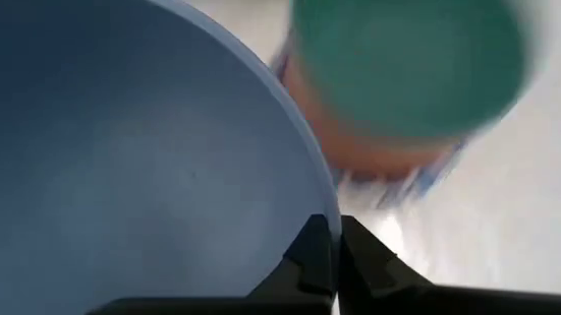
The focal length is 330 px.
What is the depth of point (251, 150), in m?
0.12
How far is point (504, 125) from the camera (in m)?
0.34
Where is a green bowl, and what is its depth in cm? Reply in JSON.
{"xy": [412, 54], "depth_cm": 20.5}
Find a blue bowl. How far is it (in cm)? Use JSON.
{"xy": [148, 181], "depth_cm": 13.8}
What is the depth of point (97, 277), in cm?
14.4
